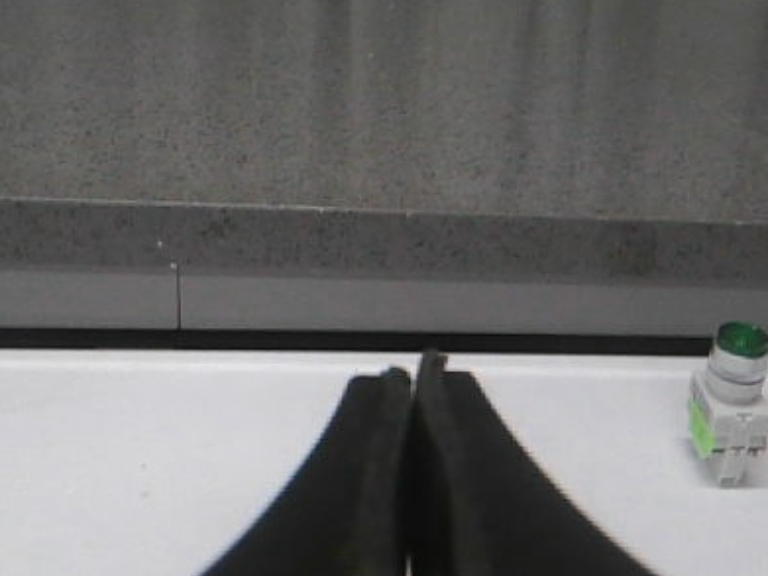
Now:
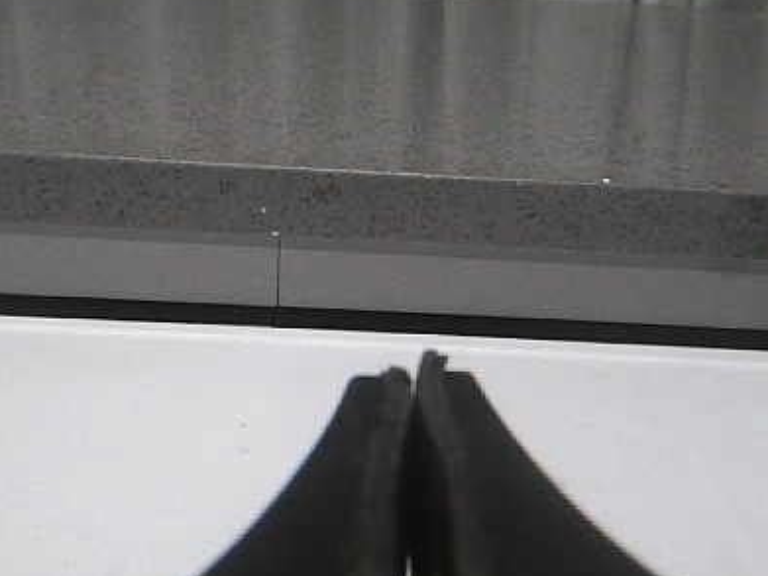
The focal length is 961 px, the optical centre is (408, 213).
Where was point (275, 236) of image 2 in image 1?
[172, 268]
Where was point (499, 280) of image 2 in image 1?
[392, 298]
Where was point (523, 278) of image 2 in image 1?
[414, 296]
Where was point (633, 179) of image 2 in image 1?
[516, 206]
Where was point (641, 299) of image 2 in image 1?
[525, 312]
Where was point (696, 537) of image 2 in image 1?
hidden
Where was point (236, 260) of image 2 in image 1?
[136, 288]
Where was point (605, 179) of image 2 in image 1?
[491, 207]
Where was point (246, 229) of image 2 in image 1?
[143, 262]
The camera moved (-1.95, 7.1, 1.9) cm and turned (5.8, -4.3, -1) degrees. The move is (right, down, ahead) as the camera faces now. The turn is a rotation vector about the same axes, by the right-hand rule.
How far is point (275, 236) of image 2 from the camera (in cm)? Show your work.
In image 1: (172, 268)
Lens distortion: small
With the camera's turn undone = (172, 268) rotated by (-5.8, 4.3, 1) degrees = (243, 361)
Disparity in y = 361 - 236 = 125 px
Pixels from centre = 361 - 213 = 148 px
Depth = (focal length · move down - pixels from centre · move ahead) / disparity = (961 · 7.1 - 148 · 1.9) / 125 = (6823.1 - 281.2) / 125 = 6541.9 / 125 = 52.3 cm
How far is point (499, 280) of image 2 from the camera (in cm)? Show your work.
In image 1: (392, 298)
Lens distortion: small
With the camera's turn undone = (392, 298) rotated by (-5.8, 4.3, 1) degrees = (462, 398)
Disparity in y = 398 - 280 = 118 px
Pixels from centre = 398 - 213 = 185 px
Depth = (focal length · move down - pixels from centre · move ahead) / disparity = (961 · 7.1 - 185 · 1.9) / 118 = (6823.1 - 351.5) / 118 = 6471.6 / 118 = 54.8 cm
